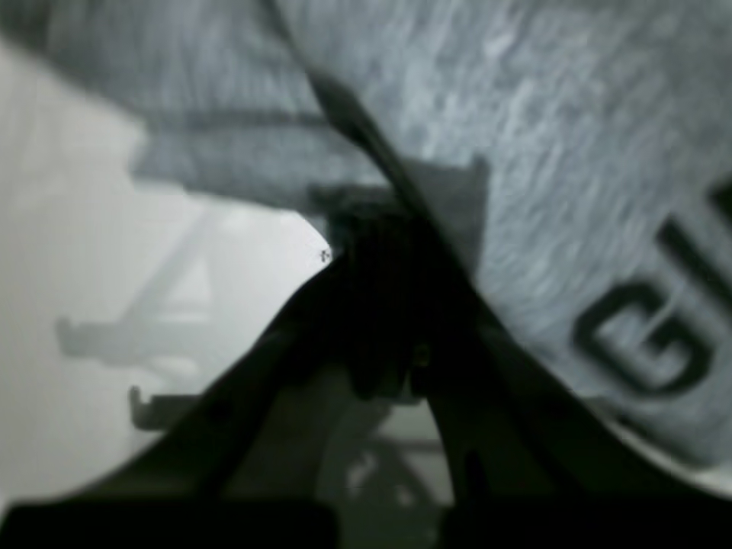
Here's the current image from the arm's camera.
<question>How far would I have to move to get from the spot at pixel (626,376) to the spot at pixel (661,425) in a straight line? Report lengths in meters.</question>
<answer>0.024 m</answer>
<question>How far back from the lens is the spot at pixel (75,459)?
a. 0.159 m
b. 0.668 m
c. 1.371 m
d. 0.326 m</question>
<answer>a</answer>
<question>What's the camera's distance to the spot at pixel (126,302)?
a. 0.246 m
b. 0.151 m</question>
<answer>b</answer>
